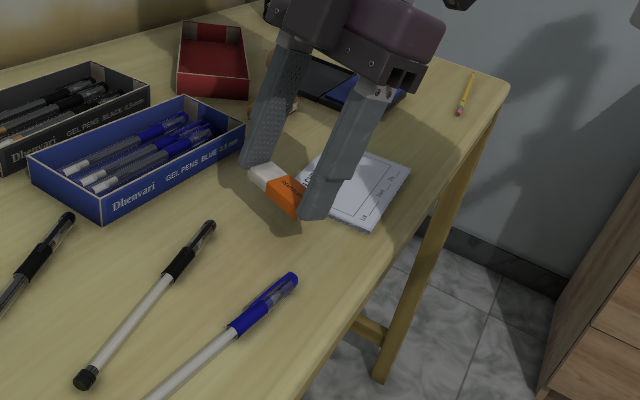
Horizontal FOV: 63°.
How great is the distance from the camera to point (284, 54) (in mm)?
370

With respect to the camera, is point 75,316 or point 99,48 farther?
point 99,48

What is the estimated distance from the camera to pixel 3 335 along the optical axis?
29.6cm

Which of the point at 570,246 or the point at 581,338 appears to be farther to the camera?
the point at 570,246

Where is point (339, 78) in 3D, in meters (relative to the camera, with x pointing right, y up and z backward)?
(0.025, 0.158, -0.680)

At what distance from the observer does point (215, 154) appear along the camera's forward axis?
46.7 centimetres

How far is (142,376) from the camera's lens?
0.29m

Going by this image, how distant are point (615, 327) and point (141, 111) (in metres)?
1.00

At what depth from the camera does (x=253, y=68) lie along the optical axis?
26.07 inches

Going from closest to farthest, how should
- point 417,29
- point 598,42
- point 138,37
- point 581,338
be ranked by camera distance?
point 417,29 → point 138,37 → point 581,338 → point 598,42

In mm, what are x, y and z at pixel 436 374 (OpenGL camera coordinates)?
(279, -418, -1248)

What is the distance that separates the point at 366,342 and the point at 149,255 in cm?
100.2

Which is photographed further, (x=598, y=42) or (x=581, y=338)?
(x=598, y=42)

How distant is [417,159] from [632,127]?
3.148 ft

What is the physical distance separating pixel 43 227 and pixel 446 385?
107.4cm

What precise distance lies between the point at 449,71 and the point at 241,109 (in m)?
0.37

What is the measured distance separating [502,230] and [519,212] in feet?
0.26

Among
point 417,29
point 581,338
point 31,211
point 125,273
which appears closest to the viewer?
point 417,29

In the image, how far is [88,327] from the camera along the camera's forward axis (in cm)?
31.0

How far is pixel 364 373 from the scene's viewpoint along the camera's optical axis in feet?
3.98

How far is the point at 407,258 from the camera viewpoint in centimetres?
157.7

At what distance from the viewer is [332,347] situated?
15.24 inches

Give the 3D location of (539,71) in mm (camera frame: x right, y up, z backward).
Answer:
(543, 318, -1290)
